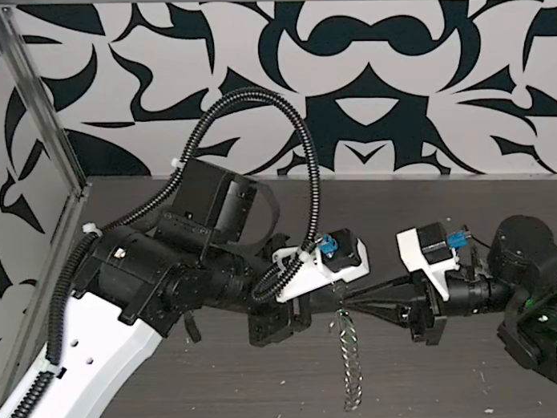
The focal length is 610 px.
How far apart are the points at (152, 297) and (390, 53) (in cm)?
75.4
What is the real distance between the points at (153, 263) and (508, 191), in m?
0.93
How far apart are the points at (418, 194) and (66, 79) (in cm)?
70.7
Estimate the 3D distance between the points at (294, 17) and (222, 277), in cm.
61.5
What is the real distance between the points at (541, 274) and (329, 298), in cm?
21.3
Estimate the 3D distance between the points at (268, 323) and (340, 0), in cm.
61.5
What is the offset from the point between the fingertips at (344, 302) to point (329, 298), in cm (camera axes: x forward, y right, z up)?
-2.8, -1.5, 0.6
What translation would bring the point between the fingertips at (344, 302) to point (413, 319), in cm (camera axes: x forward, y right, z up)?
-0.5, 7.5, -1.9
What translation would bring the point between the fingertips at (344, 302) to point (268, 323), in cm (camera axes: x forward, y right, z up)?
-7.7, -7.4, -1.3
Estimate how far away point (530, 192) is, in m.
1.26
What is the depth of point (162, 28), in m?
1.02
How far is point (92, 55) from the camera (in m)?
1.05
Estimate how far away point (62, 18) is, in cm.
101.1
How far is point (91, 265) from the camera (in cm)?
46.3
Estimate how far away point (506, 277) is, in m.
0.62
